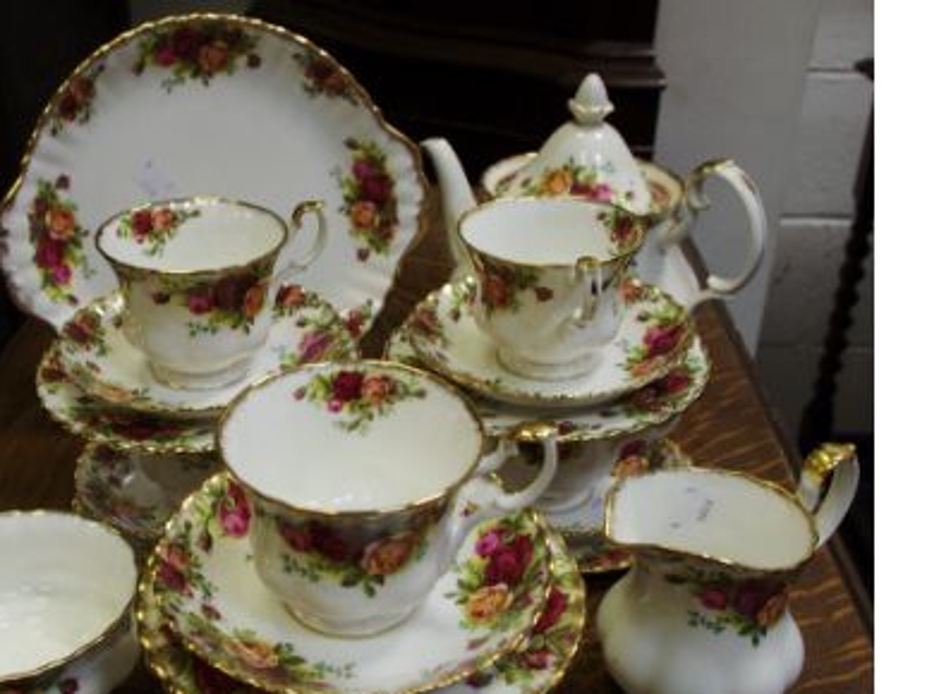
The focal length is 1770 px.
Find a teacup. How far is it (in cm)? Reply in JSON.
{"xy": [362, 486], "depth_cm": 72.5}
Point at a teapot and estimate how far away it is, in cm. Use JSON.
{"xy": [607, 183], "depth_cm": 90.8}
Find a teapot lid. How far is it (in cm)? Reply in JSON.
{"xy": [585, 156], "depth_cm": 91.0}
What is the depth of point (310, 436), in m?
0.723
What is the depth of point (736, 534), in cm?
75.3
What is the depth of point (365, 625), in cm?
68.0
